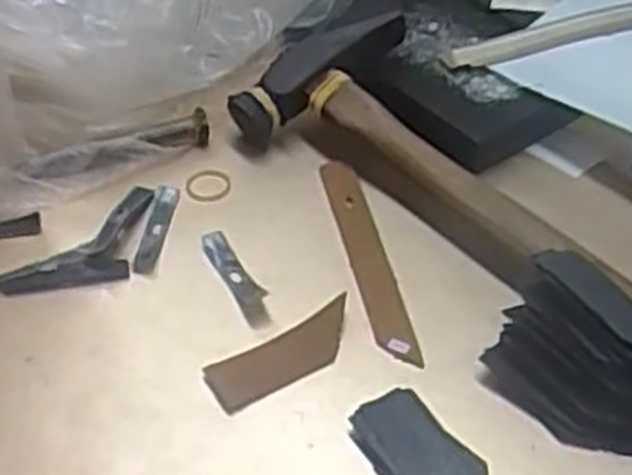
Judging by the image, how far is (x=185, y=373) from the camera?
38.0 centimetres

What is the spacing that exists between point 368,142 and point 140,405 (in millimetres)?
167

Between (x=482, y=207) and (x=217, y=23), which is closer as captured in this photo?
(x=482, y=207)

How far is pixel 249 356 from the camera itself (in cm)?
38.7

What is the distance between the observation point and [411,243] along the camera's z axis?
1.422 ft

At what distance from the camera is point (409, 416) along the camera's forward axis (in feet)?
1.19

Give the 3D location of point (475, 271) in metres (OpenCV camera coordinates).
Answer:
(0.066, 0.014, 0.411)

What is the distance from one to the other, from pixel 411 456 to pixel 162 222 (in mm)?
161

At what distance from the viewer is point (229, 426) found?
36.6 centimetres

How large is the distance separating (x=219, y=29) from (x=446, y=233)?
0.489 ft

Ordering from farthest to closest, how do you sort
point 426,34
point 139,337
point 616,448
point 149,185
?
point 426,34
point 149,185
point 139,337
point 616,448

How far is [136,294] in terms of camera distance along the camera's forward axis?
413 mm

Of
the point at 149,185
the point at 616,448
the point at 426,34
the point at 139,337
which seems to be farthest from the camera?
the point at 426,34

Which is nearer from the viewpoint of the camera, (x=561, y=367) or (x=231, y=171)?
(x=561, y=367)

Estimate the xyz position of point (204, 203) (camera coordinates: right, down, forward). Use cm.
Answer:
(-5.2, -1.6, 45.3)

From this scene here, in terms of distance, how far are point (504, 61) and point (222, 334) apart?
0.646ft

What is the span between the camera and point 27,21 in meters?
0.45

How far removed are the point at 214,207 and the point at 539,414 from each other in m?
0.17

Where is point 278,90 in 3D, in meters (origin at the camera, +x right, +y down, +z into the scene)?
(-0.018, -0.070, 0.469)

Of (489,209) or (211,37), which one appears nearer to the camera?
(489,209)

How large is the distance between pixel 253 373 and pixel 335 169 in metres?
0.12

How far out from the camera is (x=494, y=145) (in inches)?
17.97

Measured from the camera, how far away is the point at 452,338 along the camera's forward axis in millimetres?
387
